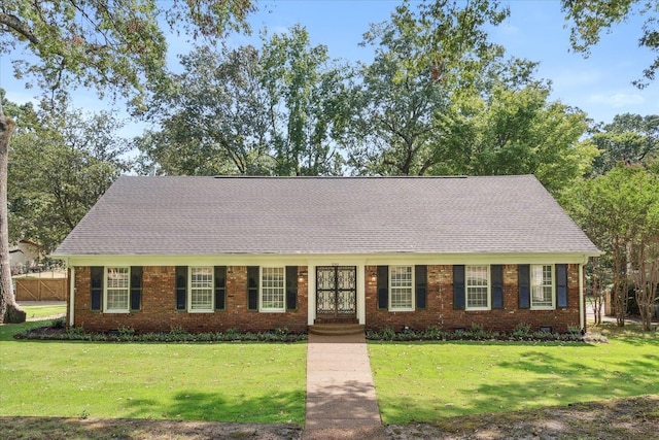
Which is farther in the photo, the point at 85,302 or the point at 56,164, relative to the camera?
the point at 56,164

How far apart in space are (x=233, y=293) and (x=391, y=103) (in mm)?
21255

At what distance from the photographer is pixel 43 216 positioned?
3247cm

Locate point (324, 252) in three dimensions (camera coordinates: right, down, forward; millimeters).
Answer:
(-151, 1077, 16266)

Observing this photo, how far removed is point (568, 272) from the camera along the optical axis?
54.7ft

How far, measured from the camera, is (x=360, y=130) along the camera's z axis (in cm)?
3466

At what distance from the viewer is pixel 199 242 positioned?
55.2 feet

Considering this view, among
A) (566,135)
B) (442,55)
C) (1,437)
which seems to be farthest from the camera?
(566,135)

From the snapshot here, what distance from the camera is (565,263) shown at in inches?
655

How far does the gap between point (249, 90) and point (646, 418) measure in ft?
101

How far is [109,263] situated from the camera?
53.7 feet

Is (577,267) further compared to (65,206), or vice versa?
(65,206)

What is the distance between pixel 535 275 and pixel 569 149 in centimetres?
1283

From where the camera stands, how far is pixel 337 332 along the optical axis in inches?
632

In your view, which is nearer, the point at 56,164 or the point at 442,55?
the point at 442,55

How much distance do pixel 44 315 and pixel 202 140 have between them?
596 inches

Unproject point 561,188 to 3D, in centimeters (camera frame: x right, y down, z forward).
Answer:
(1235, -170, 2647)

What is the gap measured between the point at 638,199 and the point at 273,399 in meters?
14.8

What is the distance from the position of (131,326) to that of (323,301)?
641cm

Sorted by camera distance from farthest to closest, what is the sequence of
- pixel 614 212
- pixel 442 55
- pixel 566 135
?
pixel 566 135
pixel 614 212
pixel 442 55

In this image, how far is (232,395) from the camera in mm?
9422

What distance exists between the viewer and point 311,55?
34094 mm

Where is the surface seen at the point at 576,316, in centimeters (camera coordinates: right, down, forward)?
(822, 322, 1658)
